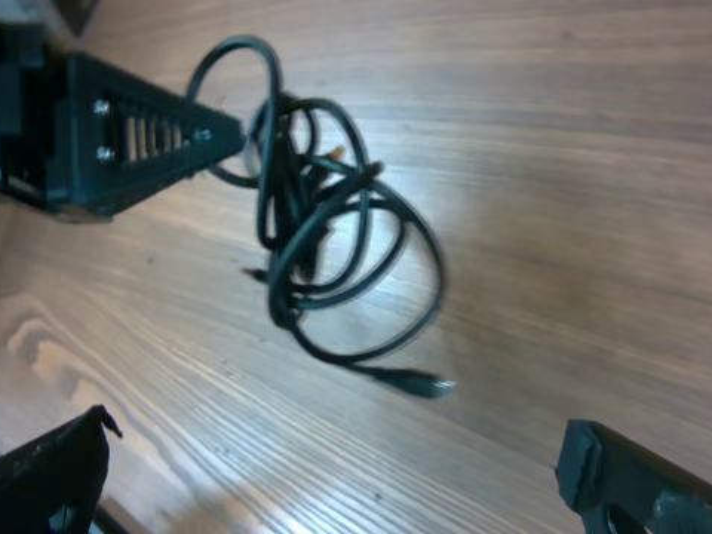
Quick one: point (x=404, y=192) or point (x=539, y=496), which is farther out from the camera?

point (x=404, y=192)

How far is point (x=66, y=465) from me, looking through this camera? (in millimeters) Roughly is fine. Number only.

79

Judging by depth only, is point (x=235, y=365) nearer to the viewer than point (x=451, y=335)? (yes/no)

no

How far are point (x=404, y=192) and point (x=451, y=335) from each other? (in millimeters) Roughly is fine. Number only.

131

